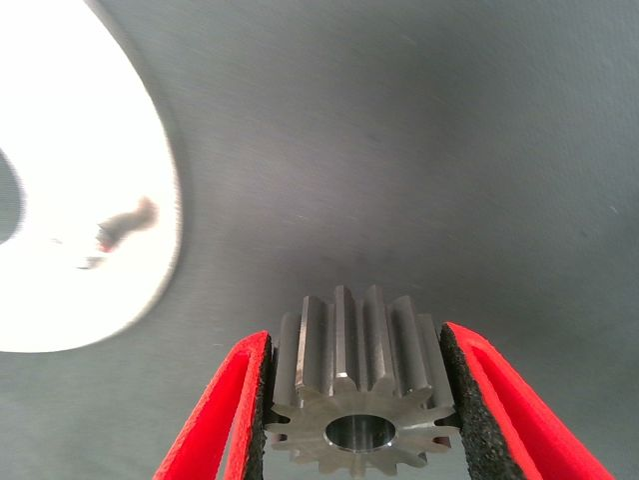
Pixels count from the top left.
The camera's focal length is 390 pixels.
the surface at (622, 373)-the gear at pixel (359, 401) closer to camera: The gear at pixel (359, 401).
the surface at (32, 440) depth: 18 cm.
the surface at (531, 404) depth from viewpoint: 7 cm.
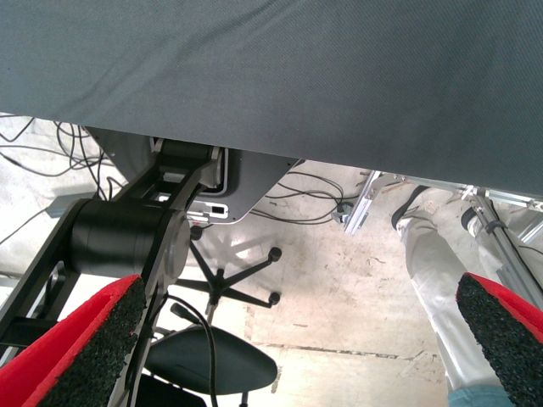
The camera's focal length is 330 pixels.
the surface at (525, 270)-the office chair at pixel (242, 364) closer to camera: The surface at (525, 270).
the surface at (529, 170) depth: 20 cm.
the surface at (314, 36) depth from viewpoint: 16 cm.
